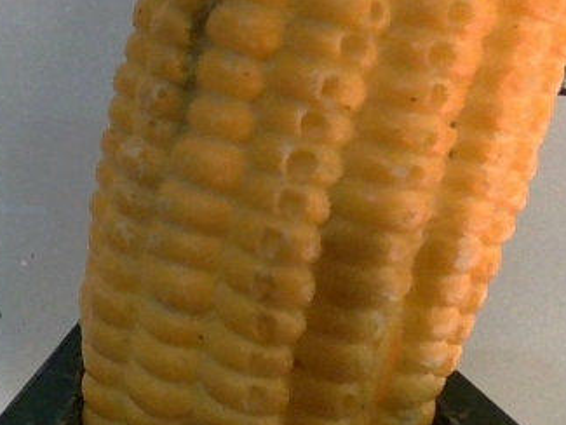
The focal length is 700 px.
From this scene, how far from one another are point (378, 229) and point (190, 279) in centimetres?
1.8

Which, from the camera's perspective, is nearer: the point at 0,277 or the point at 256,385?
the point at 256,385

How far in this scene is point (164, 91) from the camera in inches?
2.63

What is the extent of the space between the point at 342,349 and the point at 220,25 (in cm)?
3.3

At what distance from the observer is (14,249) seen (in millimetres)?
116

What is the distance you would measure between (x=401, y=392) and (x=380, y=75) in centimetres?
3.2

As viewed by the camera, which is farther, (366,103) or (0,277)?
(0,277)

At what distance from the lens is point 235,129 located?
2.54 inches

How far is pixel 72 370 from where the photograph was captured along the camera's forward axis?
78 millimetres

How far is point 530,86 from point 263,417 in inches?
1.58

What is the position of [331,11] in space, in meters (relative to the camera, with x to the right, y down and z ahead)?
(0.004, -0.018, 0.062)

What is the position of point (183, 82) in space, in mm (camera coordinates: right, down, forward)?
(-10, -13, 66)

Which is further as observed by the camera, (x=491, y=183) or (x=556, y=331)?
(x=556, y=331)

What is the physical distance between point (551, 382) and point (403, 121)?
8.4 cm

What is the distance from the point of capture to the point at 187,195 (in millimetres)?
66

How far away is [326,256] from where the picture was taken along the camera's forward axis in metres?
0.066

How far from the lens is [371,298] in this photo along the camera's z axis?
67mm

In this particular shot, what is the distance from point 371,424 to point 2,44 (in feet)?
0.263

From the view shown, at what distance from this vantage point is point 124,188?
0.069m

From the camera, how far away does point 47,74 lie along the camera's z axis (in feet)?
0.356

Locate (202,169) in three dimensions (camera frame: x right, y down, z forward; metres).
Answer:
(-0.008, -0.004, 0.065)
